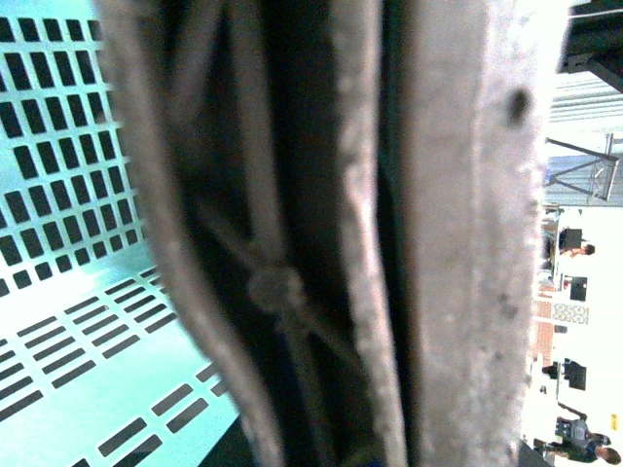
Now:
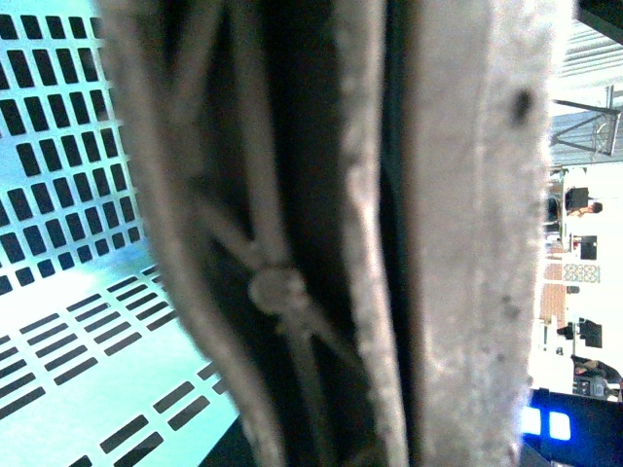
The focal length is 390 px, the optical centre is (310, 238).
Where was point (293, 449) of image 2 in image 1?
on the gripper
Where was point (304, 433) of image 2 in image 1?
on the gripper
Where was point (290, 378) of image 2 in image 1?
on the gripper
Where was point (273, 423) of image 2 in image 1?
on the gripper
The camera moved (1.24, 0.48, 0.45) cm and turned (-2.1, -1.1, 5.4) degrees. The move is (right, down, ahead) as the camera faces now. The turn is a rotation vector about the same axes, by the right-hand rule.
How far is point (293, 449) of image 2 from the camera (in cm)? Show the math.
Same point in image 1: it moves with the camera, so can't triangulate
Depth by eye ≈ 5.9 cm
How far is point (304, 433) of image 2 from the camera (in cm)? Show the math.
Same point in image 1: it moves with the camera, so can't triangulate
Depth by eye ≈ 6.1 cm
